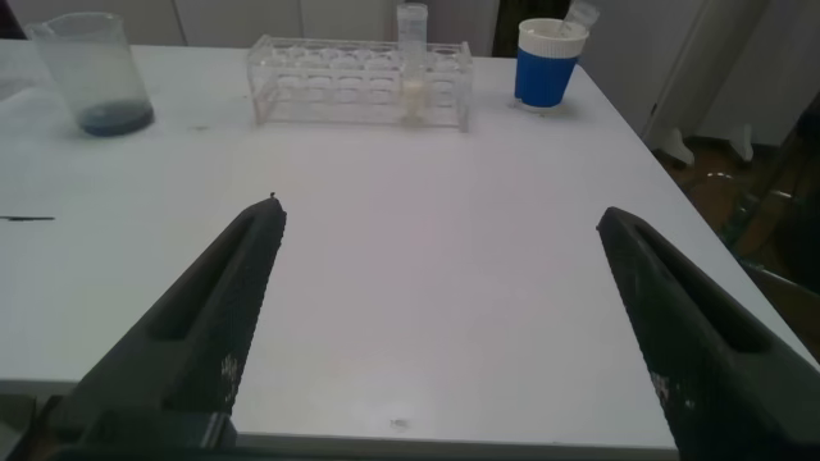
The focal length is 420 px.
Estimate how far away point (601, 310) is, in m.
0.282
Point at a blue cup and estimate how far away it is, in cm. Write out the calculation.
Pixel: (551, 50)
Edge pixels: (518, 62), (574, 66)
Span in the image = √((574 - 518)² + (66 - 62)²) = 56 px
True span ≈ 6.3 cm
Depth = focal length · true span / span in the image = 420 · 6.3 / 56 = 47.2 cm
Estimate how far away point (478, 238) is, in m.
0.334
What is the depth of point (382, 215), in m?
0.352
